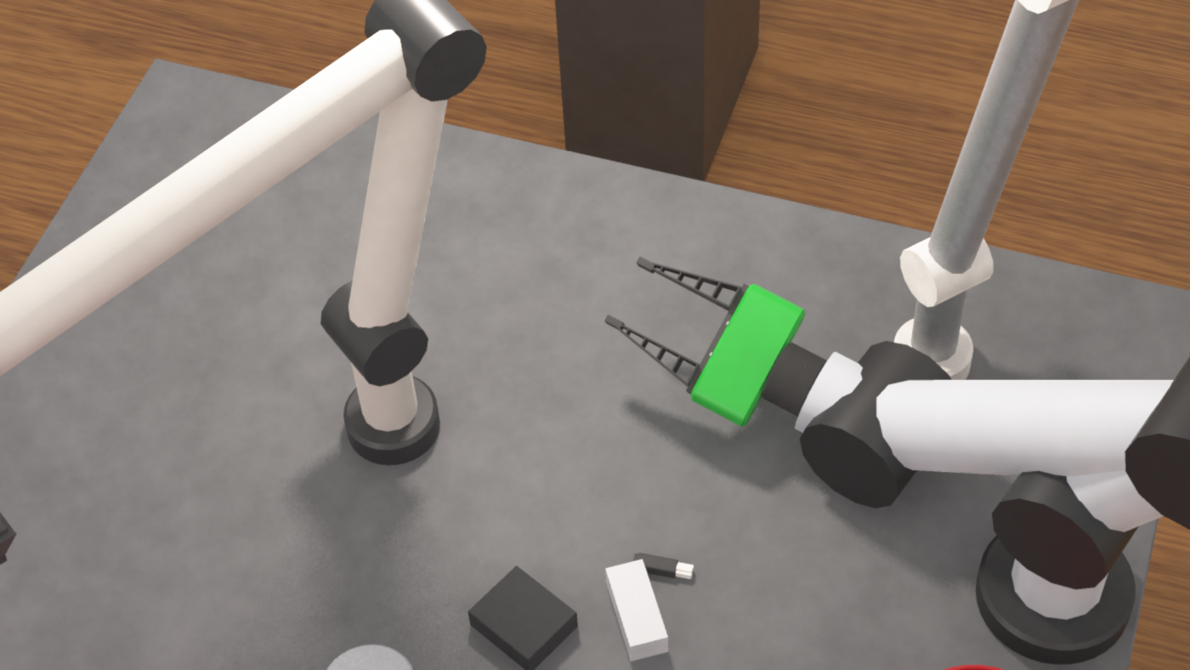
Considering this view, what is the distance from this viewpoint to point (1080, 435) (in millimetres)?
1647

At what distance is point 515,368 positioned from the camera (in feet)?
6.79

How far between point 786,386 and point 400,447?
379 millimetres

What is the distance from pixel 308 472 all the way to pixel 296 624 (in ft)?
0.56

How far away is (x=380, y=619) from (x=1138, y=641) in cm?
115.0

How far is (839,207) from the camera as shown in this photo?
306.7 cm

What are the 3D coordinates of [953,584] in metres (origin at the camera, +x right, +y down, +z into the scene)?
(0.334, 0.232, 1.898)

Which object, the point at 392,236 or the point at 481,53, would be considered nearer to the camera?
the point at 481,53

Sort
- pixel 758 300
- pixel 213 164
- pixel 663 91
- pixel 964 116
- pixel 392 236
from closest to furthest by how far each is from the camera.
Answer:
pixel 213 164, pixel 392 236, pixel 758 300, pixel 663 91, pixel 964 116

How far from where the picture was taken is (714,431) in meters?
2.01

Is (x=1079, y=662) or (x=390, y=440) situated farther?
(x=390, y=440)

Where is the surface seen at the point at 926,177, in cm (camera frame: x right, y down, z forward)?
(50.4, -24.0, 309.6)

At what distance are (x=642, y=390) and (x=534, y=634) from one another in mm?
308

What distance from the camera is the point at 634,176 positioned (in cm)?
221.9

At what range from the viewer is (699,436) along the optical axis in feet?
6.59

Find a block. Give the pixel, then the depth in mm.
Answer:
[637,610], 1863 mm

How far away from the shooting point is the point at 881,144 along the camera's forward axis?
3.14 meters

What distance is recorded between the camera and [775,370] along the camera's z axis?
1917 millimetres
